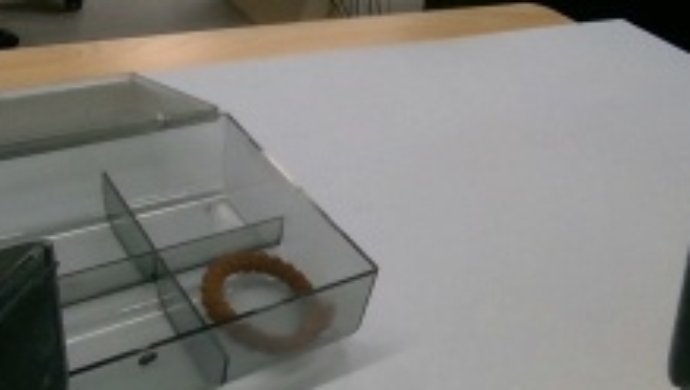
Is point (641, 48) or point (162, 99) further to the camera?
point (641, 48)

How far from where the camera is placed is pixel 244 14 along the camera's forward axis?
2.09 metres

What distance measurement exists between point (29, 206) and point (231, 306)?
10.0 centimetres

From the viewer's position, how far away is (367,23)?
2.051 feet

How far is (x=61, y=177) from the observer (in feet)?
0.95

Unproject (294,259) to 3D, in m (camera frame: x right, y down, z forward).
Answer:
(-0.022, 0.028, 0.294)

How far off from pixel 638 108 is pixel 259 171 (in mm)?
345

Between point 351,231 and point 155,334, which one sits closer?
point 155,334

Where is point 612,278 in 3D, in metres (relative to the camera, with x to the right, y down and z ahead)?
(0.132, 0.042, 0.348)

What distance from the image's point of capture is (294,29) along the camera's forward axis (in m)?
0.59

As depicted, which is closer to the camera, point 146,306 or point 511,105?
point 146,306

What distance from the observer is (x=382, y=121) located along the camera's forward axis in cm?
43.9

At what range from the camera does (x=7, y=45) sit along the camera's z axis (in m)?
1.63

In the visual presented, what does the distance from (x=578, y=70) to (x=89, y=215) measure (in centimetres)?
42.0

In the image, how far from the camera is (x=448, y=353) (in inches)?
11.14

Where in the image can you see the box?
[20, 228]

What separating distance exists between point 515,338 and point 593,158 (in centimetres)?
19.3

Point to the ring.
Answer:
(259,300)

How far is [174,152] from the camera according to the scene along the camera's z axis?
0.32 m
